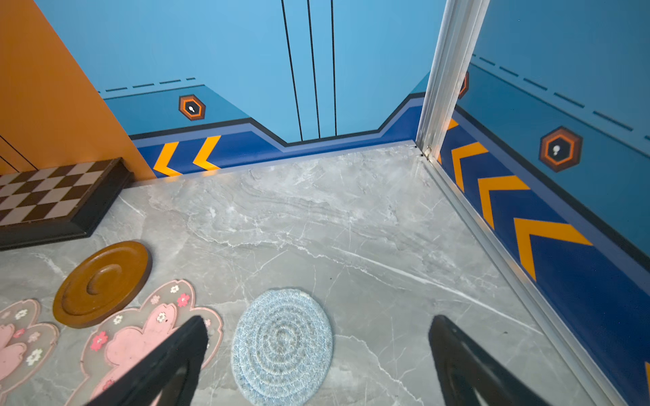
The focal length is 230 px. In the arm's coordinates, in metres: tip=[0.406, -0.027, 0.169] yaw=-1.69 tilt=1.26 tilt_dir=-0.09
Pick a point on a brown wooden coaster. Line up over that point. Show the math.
Brown wooden coaster: pixel (107, 279)
Going straight down, the gripper lands at: (331, 391)
Error right in the picture ~ -0.301 m
Error up in the picture ~ 0.116 m
Picture right, in the arm's axes = (cos(yaw), sin(yaw)) = (cos(-1.69), sin(-1.69)) = (-0.119, -0.993)
Picture up, in the arm's axes = (-sin(yaw), cos(yaw)) = (0.993, -0.119)
Move = error right * picture right + error up * picture up = -0.301 * (-0.119, -0.993) + 0.116 * (0.993, -0.119) = (0.151, 0.285) m
Goal = tip + move = (0.406, -0.027) + (0.151, 0.285) = (0.557, 0.258) m
Distance to move = sqrt(0.151**2 + 0.285**2) = 0.323 m
Already lined up (within 0.02 m)? 0.323 >= 0.02, so no
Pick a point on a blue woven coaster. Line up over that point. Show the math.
Blue woven coaster: pixel (281, 360)
Going straight down, the gripper lands at: (331, 391)
Error right in the picture ~ -0.050 m
Error up in the picture ~ 0.024 m
Picture right, in the arm's axes = (cos(yaw), sin(yaw)) = (cos(-1.69), sin(-1.69)) = (-0.119, -0.993)
Picture up, in the arm's axes = (-sin(yaw), cos(yaw)) = (0.993, -0.119)
Move = error right * picture right + error up * picture up = -0.050 * (-0.119, -0.993) + 0.024 * (0.993, -0.119) = (0.030, 0.047) m
Goal = tip + move = (0.406, -0.027) + (0.030, 0.047) = (0.436, 0.020) m
Distance to move = sqrt(0.030**2 + 0.047**2) = 0.056 m
Already lined up (within 0.02 m)? 0.056 >= 0.02, so no
